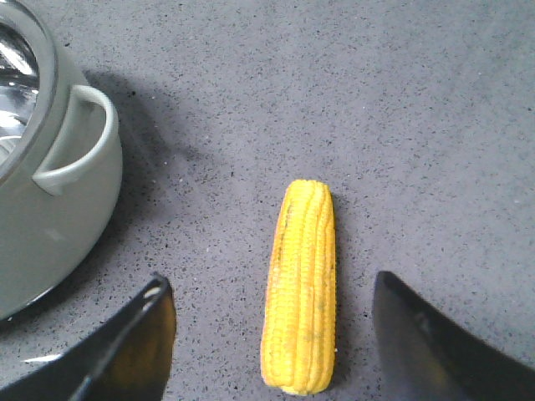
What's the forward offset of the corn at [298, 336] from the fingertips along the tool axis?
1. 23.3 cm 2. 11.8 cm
2. 11.8 cm

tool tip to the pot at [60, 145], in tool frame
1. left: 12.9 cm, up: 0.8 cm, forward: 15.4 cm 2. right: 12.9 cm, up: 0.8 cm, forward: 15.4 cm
1. left: 12.9 cm, up: 0.8 cm, forward: 15.4 cm

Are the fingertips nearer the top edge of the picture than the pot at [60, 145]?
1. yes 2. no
2. no

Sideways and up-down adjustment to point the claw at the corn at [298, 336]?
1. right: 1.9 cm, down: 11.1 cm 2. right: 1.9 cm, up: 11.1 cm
1. right: 1.9 cm, down: 11.1 cm

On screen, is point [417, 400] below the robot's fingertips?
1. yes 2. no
1. yes

